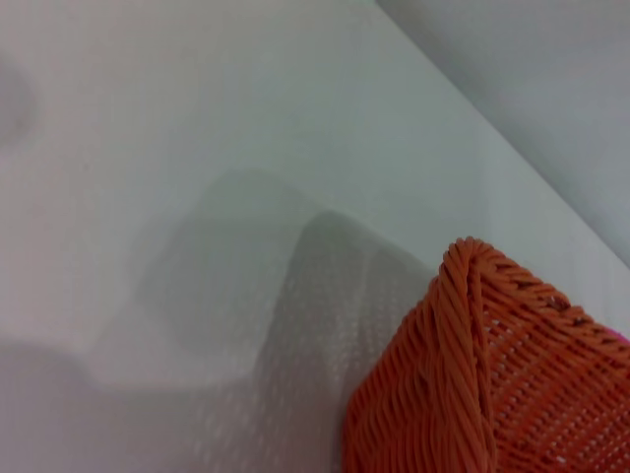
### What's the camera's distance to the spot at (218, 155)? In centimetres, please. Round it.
25

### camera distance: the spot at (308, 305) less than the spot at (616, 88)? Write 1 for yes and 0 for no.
1

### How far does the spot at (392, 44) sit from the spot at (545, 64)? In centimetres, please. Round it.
12

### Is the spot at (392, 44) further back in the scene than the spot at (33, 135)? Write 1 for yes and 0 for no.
1

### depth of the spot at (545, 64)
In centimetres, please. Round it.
42

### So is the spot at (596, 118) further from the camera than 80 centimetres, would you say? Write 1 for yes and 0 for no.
0

